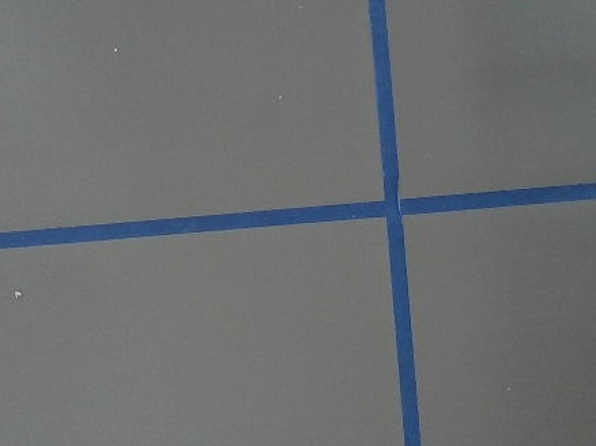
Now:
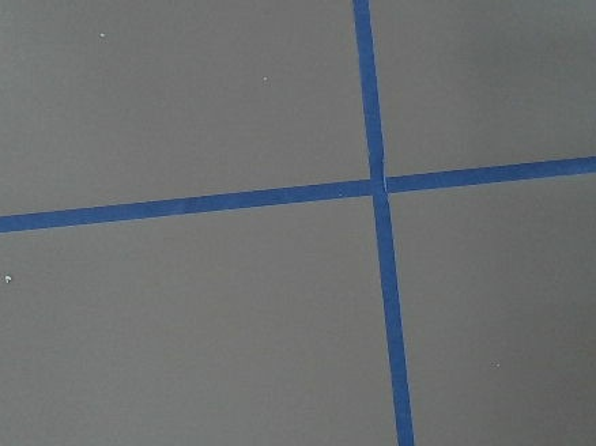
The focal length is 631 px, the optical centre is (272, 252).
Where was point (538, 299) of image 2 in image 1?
[550, 324]
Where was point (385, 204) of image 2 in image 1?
[399, 226]
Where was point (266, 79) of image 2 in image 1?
[280, 97]
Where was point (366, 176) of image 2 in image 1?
[380, 197]
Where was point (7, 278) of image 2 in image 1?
[17, 293]
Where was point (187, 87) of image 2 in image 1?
[200, 104]
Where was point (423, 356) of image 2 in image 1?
[434, 380]
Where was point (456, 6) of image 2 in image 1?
[475, 26]
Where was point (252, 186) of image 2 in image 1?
[265, 206]
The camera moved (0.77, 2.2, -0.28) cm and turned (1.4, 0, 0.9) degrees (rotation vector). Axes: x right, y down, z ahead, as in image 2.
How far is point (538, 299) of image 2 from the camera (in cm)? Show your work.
In image 1: (550, 324)
Lens distortion: small
Without the rotation = (550, 324) rotated by (-1.4, 0, -0.9) degrees = (552, 335)
Disparity in y = 335 − 299 = 36 px
Pixels from centre = 335 − 252 = 83 px
Depth = (focal length × move down − pixels from centre × move ahead) ÷ disparity = (631 × 2.2 − 83 × (-0.28)) ÷ 36 = (1388.2 − (-23.24)) ÷ 36 = 1411.44 ÷ 36 = 39.2 cm
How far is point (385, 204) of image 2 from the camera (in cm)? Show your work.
In image 1: (399, 226)
Lens distortion: small
Without the rotation = (399, 226) rotated by (-1.4, 0, -0.9) degrees = (399, 239)
Disparity in y = 239 − 204 = 35 px
Pixels from centre = 239 − 252 = -13 px
Depth = (focal length × move down − pixels from centre × move ahead) ÷ disparity = (631 × 2.2 − (-13) × (-0.28)) ÷ 35 = (1388.2 − 3.64) ÷ 35 = 1384.56 ÷ 35 = 39.6 cm
